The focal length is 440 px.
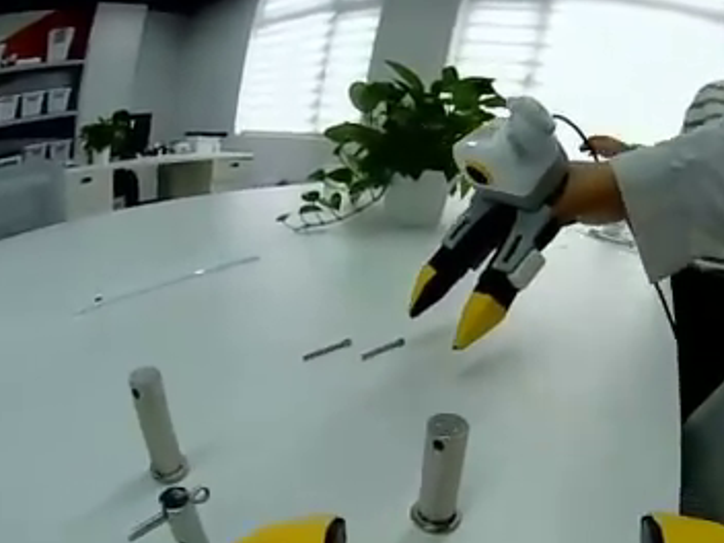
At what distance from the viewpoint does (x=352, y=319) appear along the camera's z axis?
0.455 meters

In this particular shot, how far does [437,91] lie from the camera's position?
888mm

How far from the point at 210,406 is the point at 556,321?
0.399m

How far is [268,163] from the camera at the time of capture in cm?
394.3

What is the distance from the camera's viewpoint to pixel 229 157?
3320mm

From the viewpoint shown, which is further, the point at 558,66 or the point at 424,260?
the point at 558,66

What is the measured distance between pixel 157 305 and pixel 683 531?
0.501 metres

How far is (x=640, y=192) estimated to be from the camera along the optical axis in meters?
0.299

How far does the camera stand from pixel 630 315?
53.5 centimetres

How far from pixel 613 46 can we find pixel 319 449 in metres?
2.650

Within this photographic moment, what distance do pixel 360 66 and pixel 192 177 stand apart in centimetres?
159.0

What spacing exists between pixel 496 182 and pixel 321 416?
0.712 feet

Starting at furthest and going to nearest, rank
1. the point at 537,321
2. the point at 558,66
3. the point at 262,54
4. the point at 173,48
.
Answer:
the point at 173,48
the point at 262,54
the point at 558,66
the point at 537,321

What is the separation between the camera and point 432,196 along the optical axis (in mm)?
896

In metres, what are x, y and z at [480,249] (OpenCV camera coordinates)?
(0.104, -0.020, 0.377)

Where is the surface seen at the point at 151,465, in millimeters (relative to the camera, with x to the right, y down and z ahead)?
(-133, 105, 219)

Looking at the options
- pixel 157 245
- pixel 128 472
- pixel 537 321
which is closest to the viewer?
pixel 128 472

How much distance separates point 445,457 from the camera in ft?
0.593

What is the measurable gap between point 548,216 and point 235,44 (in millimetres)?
4818

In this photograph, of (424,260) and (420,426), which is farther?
(424,260)

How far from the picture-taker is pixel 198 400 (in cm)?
30.0

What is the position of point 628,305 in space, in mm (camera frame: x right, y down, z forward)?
(409, 45, 582)

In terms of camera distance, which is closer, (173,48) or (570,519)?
(570,519)
